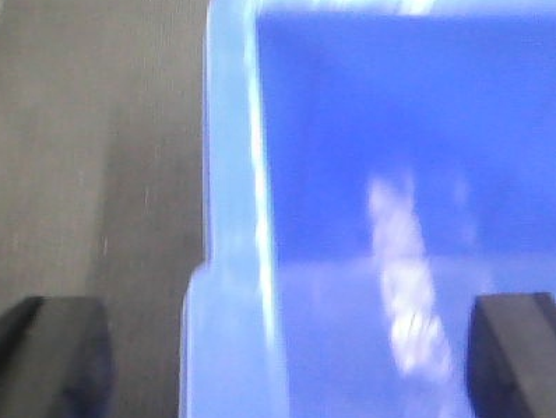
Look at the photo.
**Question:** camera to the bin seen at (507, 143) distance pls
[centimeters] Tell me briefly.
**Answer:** The camera is separated from the bin seen at (507, 143) by 30.5 cm.

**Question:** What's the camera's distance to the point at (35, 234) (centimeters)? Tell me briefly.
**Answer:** Relative to the camera, the point at (35, 234) sits at a depth of 38.3 cm.

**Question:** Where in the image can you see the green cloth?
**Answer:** There isn't a green cloth in this view.

